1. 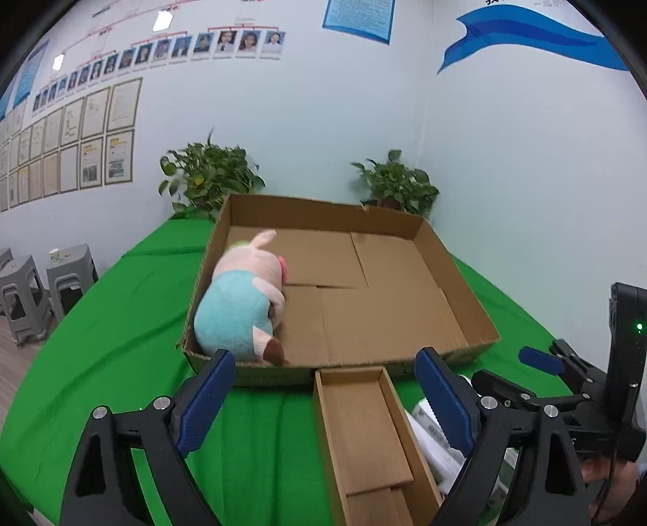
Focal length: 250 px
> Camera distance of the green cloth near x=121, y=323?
It's roughly 0.311 m from the lens.
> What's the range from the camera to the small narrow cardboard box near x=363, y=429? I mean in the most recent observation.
Approximately 0.216 m.
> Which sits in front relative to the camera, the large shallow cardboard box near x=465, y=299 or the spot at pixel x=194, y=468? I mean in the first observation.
Going with the spot at pixel x=194, y=468.
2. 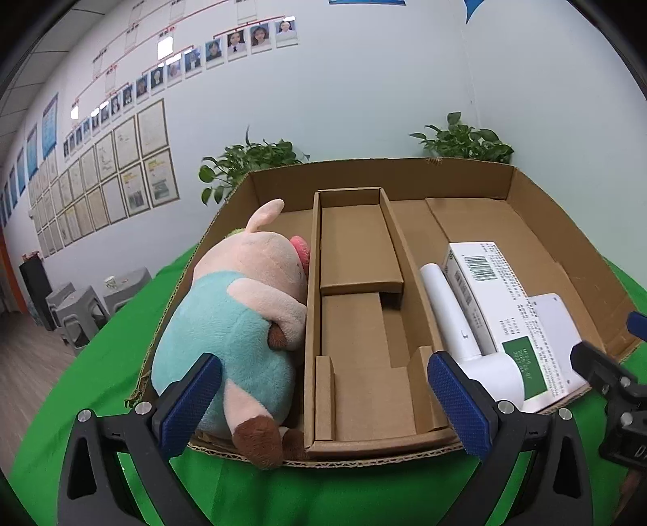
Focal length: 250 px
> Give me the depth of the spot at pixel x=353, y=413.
I'd say 0.134 m.
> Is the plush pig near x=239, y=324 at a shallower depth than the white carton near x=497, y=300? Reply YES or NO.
YES
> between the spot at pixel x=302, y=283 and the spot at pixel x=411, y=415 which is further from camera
Looks like the spot at pixel x=302, y=283.
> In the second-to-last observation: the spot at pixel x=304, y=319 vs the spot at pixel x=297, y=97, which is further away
That's the spot at pixel x=297, y=97.
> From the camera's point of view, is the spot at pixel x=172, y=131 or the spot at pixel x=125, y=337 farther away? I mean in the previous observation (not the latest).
The spot at pixel x=172, y=131.
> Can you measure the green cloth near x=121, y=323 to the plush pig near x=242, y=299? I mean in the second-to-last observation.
Around 0.261 m.
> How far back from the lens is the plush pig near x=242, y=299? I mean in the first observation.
0.254 m, roughly.
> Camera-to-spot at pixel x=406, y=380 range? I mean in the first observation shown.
Around 0.319 m.
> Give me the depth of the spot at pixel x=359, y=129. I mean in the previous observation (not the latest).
Estimated at 1.104 m.
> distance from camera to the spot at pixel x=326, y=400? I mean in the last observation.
0.119 m or so.
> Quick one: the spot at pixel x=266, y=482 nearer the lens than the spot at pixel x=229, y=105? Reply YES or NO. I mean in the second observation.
YES
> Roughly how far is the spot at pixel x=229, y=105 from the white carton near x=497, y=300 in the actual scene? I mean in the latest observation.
approx 1.270 m
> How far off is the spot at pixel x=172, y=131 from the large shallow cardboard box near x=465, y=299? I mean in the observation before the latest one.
Straight line: 1.396 m.
